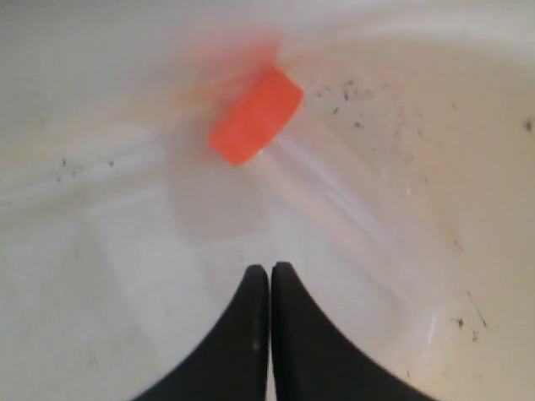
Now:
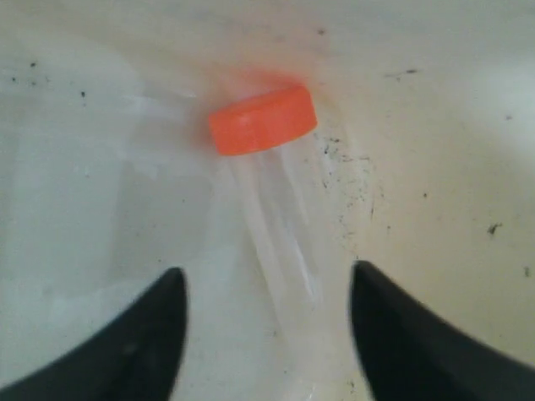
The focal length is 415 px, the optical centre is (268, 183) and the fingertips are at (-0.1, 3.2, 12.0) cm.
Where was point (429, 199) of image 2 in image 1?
[460, 109]
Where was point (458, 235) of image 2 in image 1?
[500, 137]
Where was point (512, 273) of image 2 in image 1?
out of view
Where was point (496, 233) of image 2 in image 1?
[533, 127]
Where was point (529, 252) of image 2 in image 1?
out of view
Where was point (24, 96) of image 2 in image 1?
[73, 187]
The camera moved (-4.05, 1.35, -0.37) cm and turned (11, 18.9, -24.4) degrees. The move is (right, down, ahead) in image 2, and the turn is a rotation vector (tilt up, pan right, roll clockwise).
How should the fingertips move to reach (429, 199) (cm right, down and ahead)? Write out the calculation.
Same point in image 1: (460, 109)
Lens distortion: small
Without the rotation = (460, 109) rotated by (-11, -18.9, 24.4) degrees = (310, 241)
Parallax in x = 310 - 429 = -119 px
Pixels from centre = 310 - 268 = 42 px
Depth = (focal length · move right - pixels from centre · move ahead) / parallax = (415 · (-4.05) - 42 · (-0.37)) / (-119) = (-1680.75 - (-15.54)) / (-119) = -1665.21 / (-119) = 14.0 cm
Right of the camera = (x - centre x) · depth / focal length = (429 - 268) · 14.0 / 415 = 5.4 cm
Down from the camera = (y - centre y) · depth / focal length = (199 - 183) · 14.0 / 415 = 0.5 cm
From the fingertips = (right, down, depth) - fingertips = (5.4, 0.5, 14.0) - (-0.1, 3.2, 12.0) = (5.5, -2.7, 2.0) cm
Between the fingers? no
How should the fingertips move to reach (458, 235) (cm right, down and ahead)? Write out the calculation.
Same point in image 1: (500, 137)
Lens distortion: small
Without the rotation = (500, 137) rotated by (-11, -18.9, 24.4) degrees = (331, 279)
Parallax in x = 331 - 458 = -127 px
Pixels from centre = 331 - 268 = 63 px
Depth = (focal length · move right - pixels from centre · move ahead) / parallax = (415 · (-4.05) - 63 · (-0.37)) / (-127) = (-1680.75 - (-23.31)) / (-127) = -1657.44 / (-127) = 13.1 cm
Right of the camera = (x - centre x) · depth / focal length = (458 - 268) · 13.1 / 415 = 6.0 cm
Down from the camera = (y - centre y) · depth / focal length = (235 - 183) · 13.1 / 415 = 1.6 cm
From the fingertips = (right, down, depth) - fingertips = (6.0, 1.6, 13.1) - (-0.1, 3.2, 12.0) = (6.1, -1.6, 1.1) cm
Between the fingers? no
